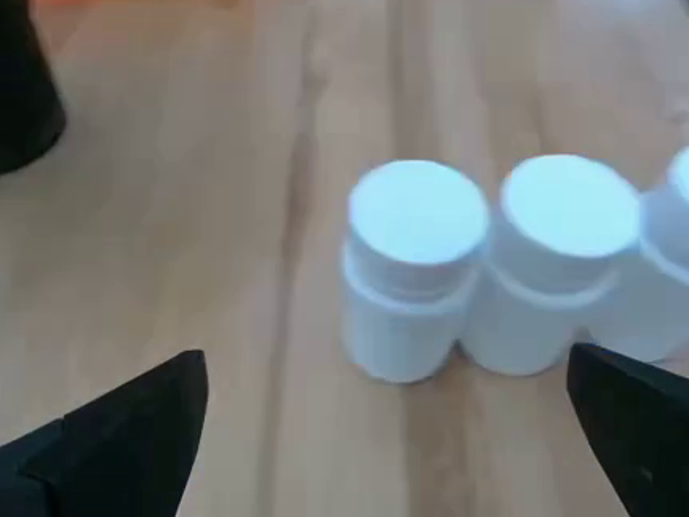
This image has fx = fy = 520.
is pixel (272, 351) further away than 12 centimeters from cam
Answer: Yes.
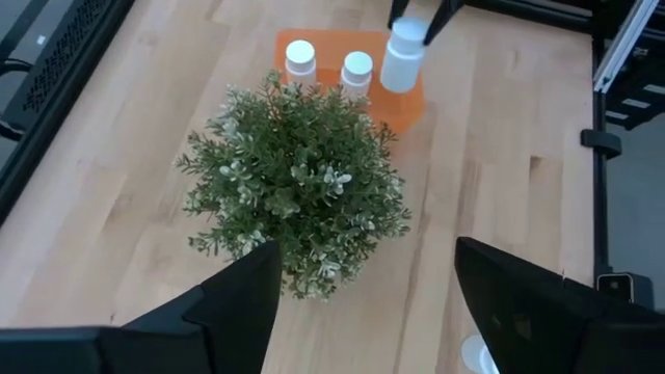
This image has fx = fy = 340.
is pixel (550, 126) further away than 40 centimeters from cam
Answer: Yes.
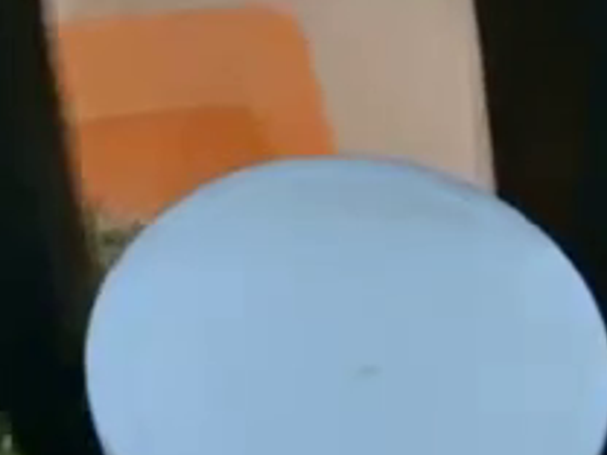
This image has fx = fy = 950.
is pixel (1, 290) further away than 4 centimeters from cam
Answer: Yes.
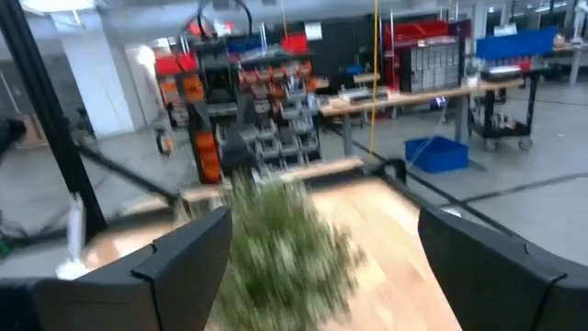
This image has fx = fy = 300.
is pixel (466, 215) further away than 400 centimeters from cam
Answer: No.
